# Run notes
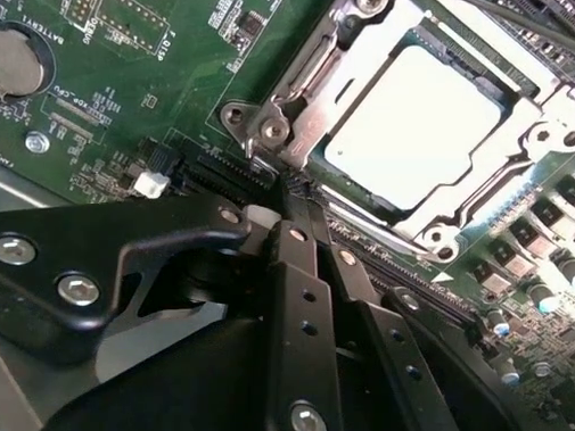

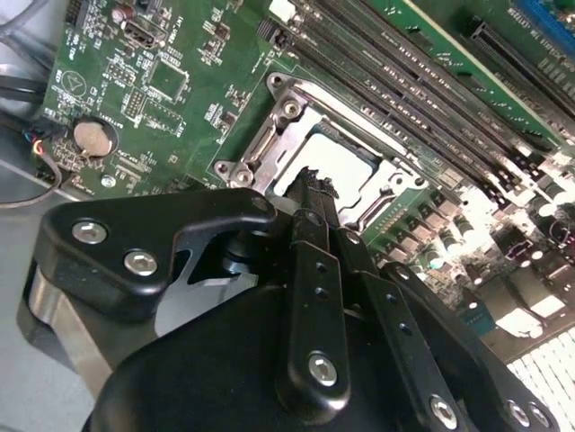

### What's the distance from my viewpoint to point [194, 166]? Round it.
approx. 8 inches

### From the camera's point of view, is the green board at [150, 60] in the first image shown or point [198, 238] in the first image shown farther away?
the green board at [150, 60] in the first image shown

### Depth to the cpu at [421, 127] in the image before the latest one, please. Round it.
approx. 6 inches

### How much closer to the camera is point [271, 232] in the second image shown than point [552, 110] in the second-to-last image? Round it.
1 inch

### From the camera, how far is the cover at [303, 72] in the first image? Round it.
approx. 5 inches

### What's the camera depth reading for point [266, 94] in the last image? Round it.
approx. 7 inches

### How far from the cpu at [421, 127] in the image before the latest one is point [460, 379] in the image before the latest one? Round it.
approx. 3 inches

